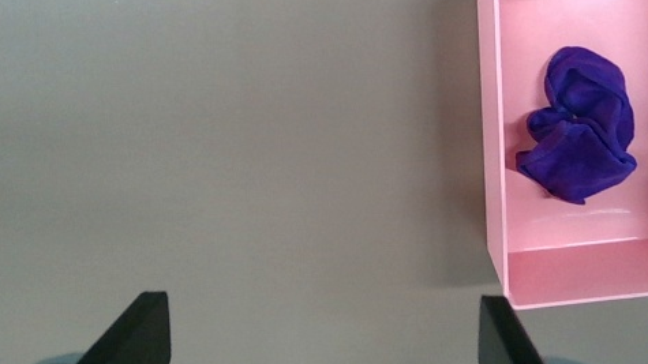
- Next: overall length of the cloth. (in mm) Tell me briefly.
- Roughly 151 mm at its longest.
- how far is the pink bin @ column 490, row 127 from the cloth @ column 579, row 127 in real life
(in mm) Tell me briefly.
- My estimate is 86 mm.
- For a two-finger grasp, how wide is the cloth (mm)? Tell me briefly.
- Looks like 100 mm.
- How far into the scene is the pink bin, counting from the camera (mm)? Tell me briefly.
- 528 mm, roughly.
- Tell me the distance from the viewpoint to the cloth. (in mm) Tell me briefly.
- Depth: 520 mm.
